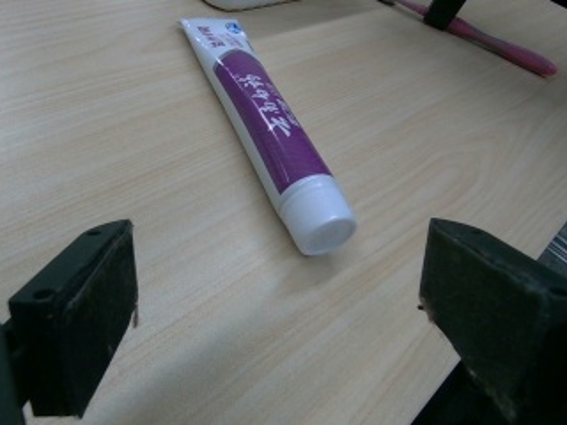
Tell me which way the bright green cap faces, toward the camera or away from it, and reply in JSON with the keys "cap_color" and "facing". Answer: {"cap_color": "white, not bright green", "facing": "toward the camera"}
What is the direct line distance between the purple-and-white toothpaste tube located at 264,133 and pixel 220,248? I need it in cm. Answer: about 5.9 cm
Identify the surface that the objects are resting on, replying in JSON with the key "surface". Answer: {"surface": "light wood-grain tabletop"}
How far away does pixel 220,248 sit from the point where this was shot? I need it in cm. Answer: about 16.7 cm
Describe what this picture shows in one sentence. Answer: A purple and white tube with a white cap lies on a light wood-grain surface between two dark gripper fingers, with a reddish-pink stick-like object and part of a black object at the upper right.
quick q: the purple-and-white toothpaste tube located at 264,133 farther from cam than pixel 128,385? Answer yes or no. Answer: yes
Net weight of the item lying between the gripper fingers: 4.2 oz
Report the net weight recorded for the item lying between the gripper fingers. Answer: 4.2 oz
